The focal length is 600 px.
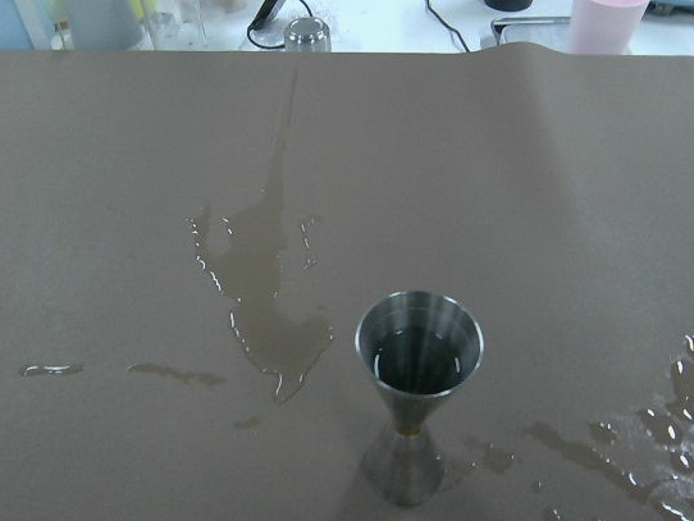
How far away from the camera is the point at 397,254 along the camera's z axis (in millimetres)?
407

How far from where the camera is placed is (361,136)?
0.50 meters

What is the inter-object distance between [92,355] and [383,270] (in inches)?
7.44

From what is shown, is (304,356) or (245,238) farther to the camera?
(245,238)

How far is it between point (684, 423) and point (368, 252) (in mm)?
212

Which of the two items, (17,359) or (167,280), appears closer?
(17,359)

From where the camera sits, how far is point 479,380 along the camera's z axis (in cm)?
33.9

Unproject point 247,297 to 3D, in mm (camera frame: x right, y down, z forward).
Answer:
(-64, 24, 386)

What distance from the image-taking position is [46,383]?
349mm

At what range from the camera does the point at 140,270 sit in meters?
0.41

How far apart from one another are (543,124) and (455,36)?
1.193ft

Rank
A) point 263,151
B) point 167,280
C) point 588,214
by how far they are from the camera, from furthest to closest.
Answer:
point 263,151, point 588,214, point 167,280

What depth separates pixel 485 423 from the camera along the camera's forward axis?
1.055ft

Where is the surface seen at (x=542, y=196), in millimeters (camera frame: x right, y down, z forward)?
(144, -47, 439)

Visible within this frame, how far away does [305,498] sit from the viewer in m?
0.30

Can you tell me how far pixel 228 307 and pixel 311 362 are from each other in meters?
0.07

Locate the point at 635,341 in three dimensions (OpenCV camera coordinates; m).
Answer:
(0.172, 0.048, 0.353)

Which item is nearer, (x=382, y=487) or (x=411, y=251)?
(x=382, y=487)

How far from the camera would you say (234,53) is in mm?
593

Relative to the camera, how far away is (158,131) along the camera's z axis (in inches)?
20.15

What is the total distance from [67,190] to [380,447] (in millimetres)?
319

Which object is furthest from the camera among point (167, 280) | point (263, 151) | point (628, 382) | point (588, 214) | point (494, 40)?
point (494, 40)

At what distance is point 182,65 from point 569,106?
1.181 feet
